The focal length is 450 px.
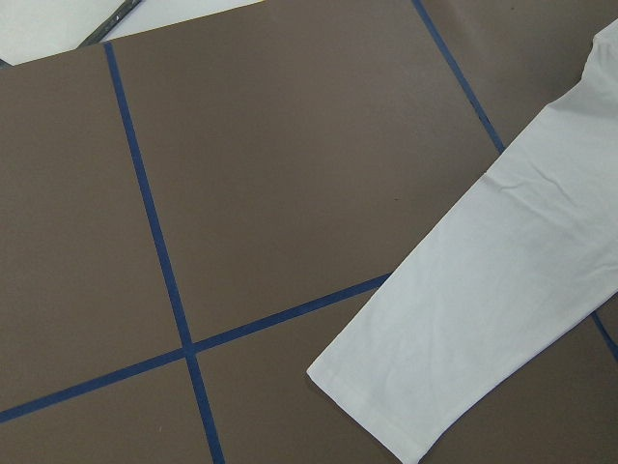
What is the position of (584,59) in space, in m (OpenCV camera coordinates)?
(0.354, -0.225, 0.575)

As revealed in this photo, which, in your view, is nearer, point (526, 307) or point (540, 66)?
point (526, 307)

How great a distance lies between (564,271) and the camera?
47.7cm

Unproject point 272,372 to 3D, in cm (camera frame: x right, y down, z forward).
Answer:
(-3.6, 13.4, 43.5)

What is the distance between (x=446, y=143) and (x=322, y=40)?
20.8 cm

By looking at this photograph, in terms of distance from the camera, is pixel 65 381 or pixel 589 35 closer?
pixel 65 381

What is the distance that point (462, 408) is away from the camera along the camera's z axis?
1.403 ft

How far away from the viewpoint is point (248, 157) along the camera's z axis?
514 mm

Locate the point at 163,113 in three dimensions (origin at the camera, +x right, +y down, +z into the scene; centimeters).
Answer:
(-17.2, -14.3, 53.0)

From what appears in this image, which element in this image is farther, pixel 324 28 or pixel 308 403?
pixel 324 28

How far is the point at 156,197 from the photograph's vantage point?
0.49 metres

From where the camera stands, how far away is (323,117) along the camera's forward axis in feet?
1.75

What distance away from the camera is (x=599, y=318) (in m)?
0.46

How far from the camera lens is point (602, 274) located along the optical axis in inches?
18.76

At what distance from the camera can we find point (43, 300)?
0.45 metres

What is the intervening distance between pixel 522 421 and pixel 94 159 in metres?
0.52

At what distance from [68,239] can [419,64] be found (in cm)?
45.9

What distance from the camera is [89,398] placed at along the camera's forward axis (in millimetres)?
422

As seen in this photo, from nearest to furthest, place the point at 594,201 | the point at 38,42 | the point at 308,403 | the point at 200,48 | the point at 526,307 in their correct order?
1. the point at 308,403
2. the point at 526,307
3. the point at 594,201
4. the point at 200,48
5. the point at 38,42

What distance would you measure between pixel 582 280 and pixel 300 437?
1.092 ft

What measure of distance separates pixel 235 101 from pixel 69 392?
14.05 inches

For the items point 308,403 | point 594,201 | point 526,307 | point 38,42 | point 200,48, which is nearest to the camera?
point 308,403

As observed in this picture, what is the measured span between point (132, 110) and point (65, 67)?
0.360ft
